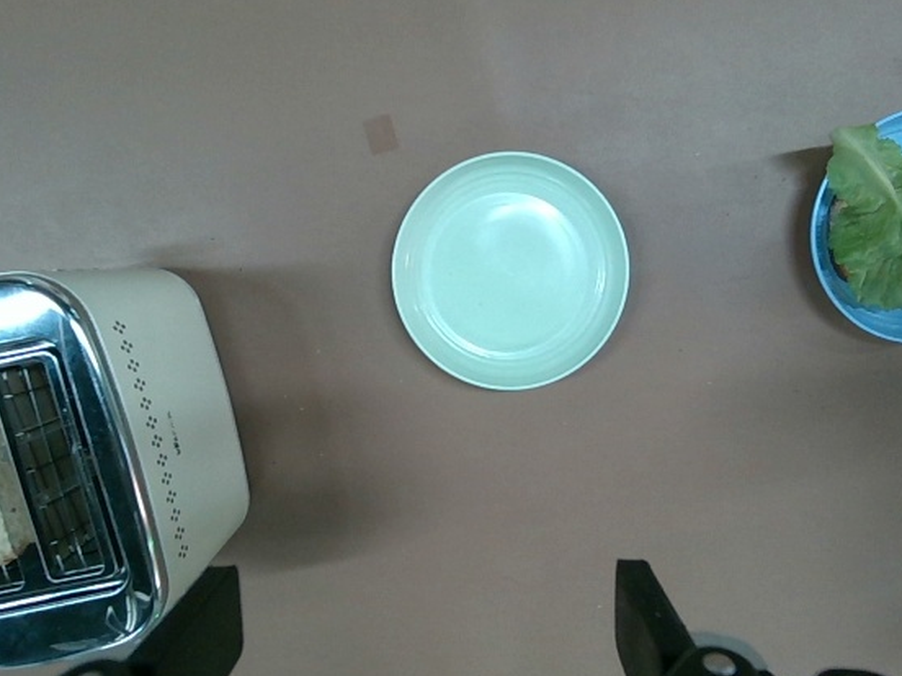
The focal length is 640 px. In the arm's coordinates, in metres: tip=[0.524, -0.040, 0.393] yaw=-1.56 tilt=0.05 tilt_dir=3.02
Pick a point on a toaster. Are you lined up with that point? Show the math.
Toaster: pixel (92, 366)
Spot straight below the gripper: (464, 345)
Offset right in the image ≈ -0.222 m
Offset up in the image ≈ 0.018 m (measured in the arm's xy plane; from this camera angle, the point appears below the landing spot)
Image right, in the arm's axes = (cos(yaw), sin(yaw)) = (cos(-1.56), sin(-1.56)) = (0.011, -1.000)
Image up, in the arm's axes = (-sin(yaw), cos(yaw)) = (1.000, 0.011)
Move = offset right × image right + offset up × image up = -0.222 × (0.011, -1.000) + 0.018 × (1.000, 0.011) = (0.016, 0.222) m
New position = tip + move = (0.524, -0.040) + (0.016, 0.222) = (0.540, 0.182) m
Length of the move = √(0.016² + 0.222²) = 0.223 m
Lined up (within 0.02 m)? 0.223 ≥ 0.02, so no
